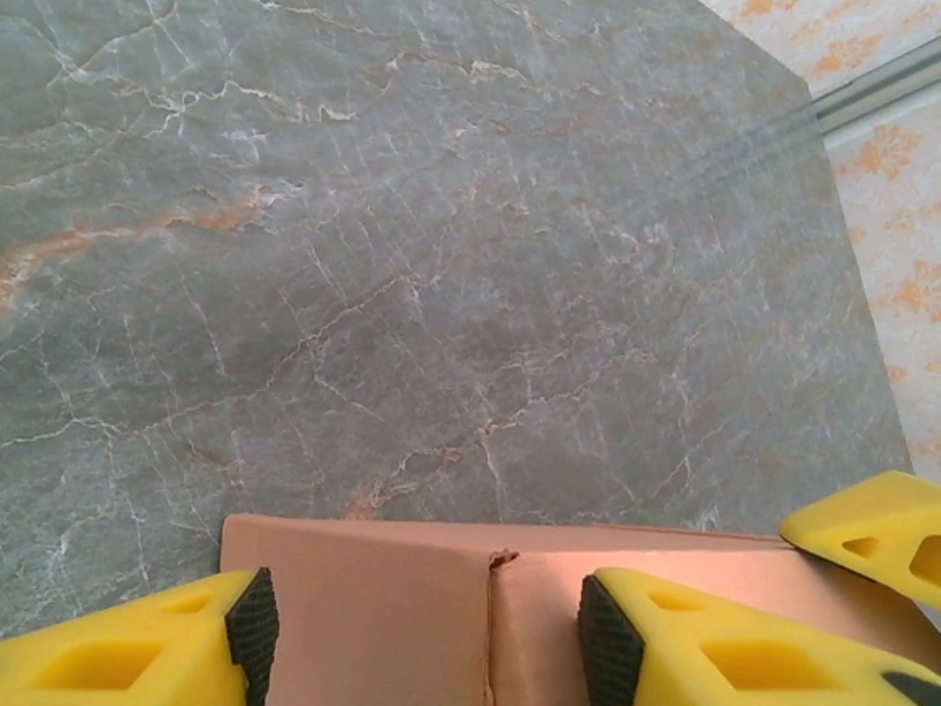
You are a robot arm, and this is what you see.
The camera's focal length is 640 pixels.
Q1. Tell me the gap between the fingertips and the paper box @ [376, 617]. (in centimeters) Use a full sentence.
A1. The gap from the gripper tips to the paper box @ [376, 617] is around 2.2 cm.

